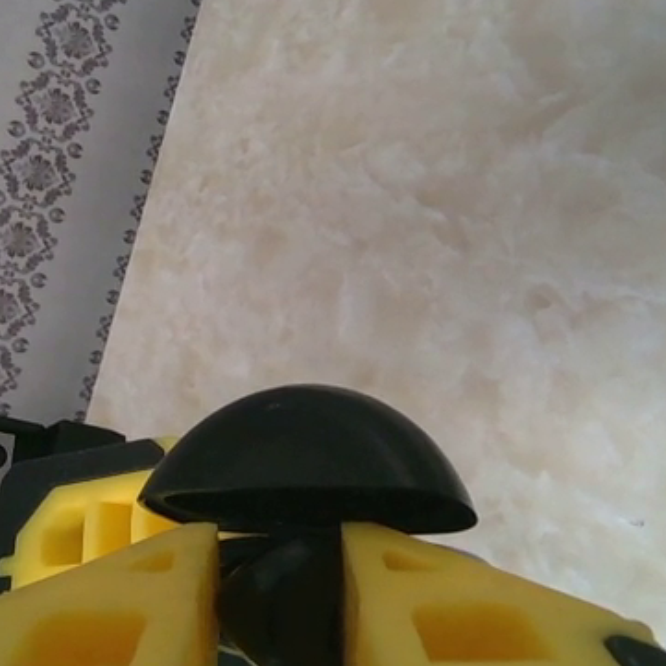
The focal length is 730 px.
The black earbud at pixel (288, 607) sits 9 cm from the camera.
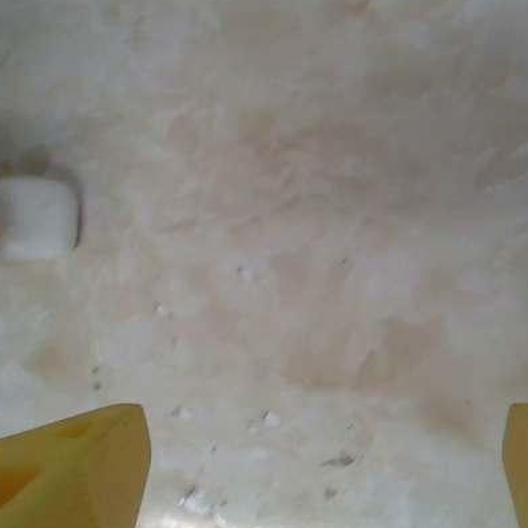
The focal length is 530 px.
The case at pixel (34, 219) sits 29 cm from the camera.
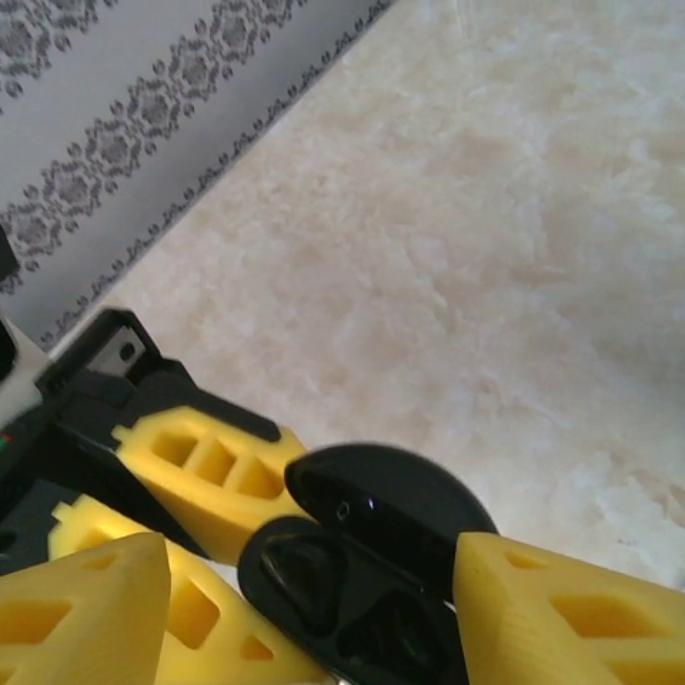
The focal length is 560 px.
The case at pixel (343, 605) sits 10 cm from the camera.
